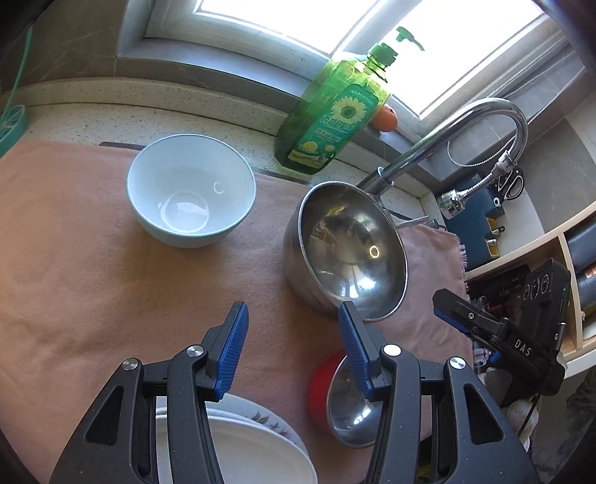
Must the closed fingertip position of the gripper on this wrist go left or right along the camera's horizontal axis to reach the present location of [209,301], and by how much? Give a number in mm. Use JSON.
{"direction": "left", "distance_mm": 72}

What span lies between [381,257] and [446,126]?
184mm

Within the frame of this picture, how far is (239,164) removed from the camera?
190 mm

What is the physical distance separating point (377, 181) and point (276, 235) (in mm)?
165

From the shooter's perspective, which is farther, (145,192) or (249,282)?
(249,282)

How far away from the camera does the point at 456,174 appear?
0.490 metres

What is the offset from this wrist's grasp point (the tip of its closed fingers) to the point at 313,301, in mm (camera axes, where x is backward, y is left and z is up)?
(-54, -16, -10)

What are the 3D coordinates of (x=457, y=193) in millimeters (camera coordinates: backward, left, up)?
(-341, -305, 100)

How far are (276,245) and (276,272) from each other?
0.029 meters

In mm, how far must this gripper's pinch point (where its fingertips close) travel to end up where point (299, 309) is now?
96

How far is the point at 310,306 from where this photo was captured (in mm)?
207

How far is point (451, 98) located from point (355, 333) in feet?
2.256

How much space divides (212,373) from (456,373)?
3.33 inches

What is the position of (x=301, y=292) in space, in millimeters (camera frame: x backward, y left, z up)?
(-193, -6, -39)

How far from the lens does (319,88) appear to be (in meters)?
0.247

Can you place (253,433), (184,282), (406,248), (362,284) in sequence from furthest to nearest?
(406,248), (362,284), (184,282), (253,433)

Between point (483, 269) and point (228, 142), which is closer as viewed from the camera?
point (228, 142)

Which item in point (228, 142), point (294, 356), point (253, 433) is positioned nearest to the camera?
point (253, 433)

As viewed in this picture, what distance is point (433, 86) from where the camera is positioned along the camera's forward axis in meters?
0.419

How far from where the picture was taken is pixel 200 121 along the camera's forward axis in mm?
298

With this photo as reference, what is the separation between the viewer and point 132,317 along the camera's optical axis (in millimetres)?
142

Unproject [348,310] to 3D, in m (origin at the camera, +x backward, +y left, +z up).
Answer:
(-0.103, -0.025, -0.030)

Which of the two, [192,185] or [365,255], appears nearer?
[192,185]

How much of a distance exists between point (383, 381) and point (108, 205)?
0.794 ft

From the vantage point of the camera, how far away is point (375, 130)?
1.337 ft

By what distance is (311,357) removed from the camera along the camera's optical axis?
0.682 feet

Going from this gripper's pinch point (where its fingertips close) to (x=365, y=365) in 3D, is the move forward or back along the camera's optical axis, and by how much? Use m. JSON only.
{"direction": "back", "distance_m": 0.060}
